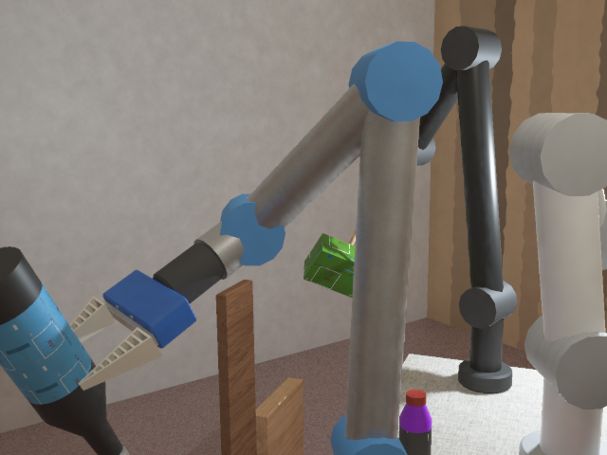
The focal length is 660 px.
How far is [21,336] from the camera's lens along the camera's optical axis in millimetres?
634

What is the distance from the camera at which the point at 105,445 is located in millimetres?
760

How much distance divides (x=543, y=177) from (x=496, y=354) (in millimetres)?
519

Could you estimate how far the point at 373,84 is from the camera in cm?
66.0

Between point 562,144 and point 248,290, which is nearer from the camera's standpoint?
point 562,144

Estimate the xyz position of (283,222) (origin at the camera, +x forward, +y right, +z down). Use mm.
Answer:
(804, -25, -6)

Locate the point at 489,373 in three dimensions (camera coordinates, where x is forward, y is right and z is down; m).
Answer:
(1.265, 0.359, 0.282)

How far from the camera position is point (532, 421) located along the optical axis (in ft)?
3.77

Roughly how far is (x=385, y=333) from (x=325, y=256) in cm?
73.0

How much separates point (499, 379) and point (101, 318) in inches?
31.38

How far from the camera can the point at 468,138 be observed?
1224 millimetres

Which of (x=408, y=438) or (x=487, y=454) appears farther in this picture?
(x=487, y=454)

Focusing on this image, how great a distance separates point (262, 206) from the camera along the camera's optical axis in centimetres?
79.3

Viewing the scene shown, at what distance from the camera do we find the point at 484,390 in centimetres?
125.6

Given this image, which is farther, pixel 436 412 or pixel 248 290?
pixel 248 290

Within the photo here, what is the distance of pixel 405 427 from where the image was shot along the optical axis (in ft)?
3.17

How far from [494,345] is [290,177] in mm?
690

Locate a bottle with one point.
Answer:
(415, 424)
